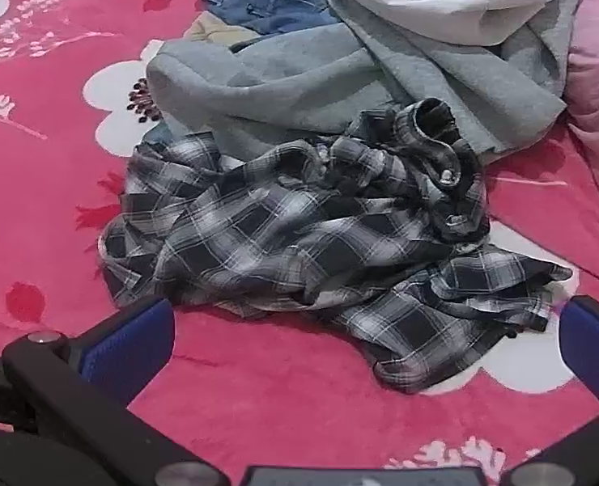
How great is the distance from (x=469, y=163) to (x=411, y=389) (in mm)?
209

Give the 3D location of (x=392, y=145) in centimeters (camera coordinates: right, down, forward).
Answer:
(9.0, -9.4, 57.3)

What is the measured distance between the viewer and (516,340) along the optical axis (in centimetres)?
51.2

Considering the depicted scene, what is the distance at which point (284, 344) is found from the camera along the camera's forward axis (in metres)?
0.526

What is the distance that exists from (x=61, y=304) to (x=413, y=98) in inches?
15.97

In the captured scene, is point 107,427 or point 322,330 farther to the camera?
point 322,330

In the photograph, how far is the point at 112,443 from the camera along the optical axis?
7.0 cm

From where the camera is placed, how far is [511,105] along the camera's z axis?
0.564 meters

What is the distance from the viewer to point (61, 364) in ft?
0.286

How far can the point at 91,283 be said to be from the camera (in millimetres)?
565

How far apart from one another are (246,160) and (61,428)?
54.0 centimetres

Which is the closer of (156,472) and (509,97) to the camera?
(156,472)

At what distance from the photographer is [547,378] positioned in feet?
1.594

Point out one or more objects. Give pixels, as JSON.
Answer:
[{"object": "grey sweatshirt", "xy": [354, 64]}, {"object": "crumpled black-and-white plaid shirt", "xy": [322, 226]}]

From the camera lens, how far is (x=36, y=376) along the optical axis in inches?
3.28

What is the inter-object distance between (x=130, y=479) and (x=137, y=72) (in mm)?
783

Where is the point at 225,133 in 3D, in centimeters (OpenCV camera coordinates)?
(-7.6, -11.0, 60.7)
